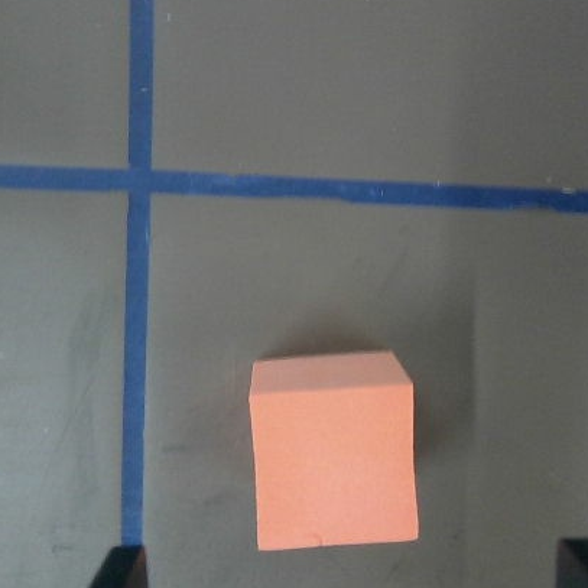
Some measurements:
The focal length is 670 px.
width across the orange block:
6 cm.
